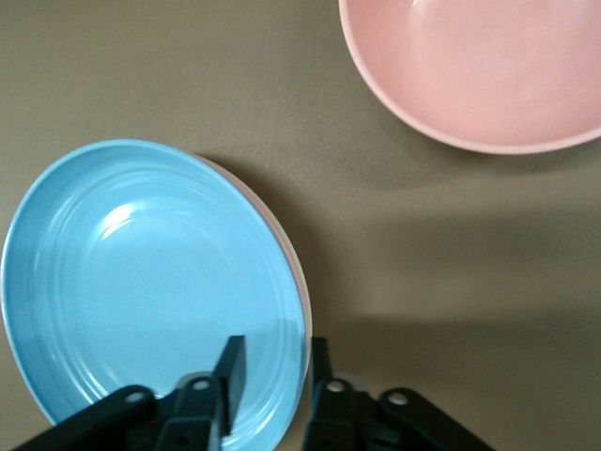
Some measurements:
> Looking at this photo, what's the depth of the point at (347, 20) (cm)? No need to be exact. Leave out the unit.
15
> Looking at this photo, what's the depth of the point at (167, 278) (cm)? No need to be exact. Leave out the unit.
23
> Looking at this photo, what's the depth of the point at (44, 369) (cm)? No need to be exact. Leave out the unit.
23
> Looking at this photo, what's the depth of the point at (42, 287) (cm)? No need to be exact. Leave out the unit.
23
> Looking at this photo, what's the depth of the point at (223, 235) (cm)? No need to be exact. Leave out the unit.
21
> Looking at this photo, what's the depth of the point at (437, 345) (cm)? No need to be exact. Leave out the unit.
20
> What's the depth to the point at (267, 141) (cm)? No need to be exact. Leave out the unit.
22
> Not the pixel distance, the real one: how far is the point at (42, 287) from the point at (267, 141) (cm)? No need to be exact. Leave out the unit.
17
